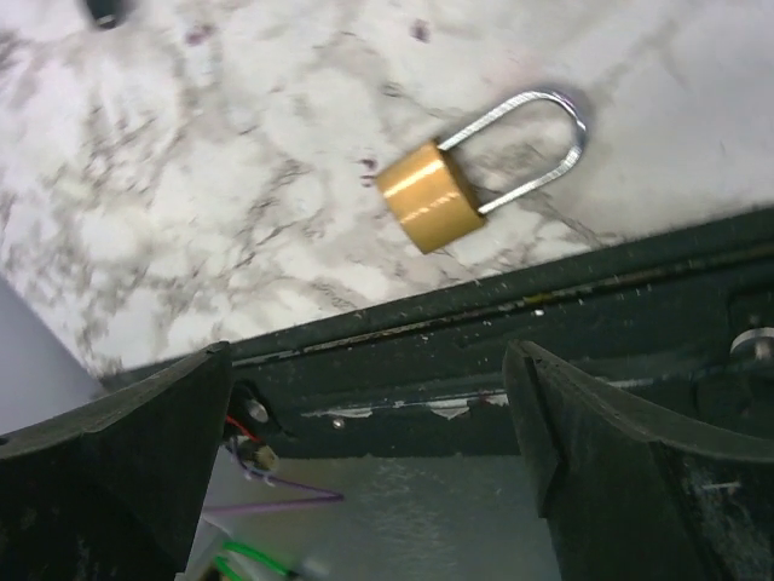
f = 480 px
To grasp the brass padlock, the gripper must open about 0.046 meters.
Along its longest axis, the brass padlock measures 0.108 meters.
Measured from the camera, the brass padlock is 0.261 meters away.
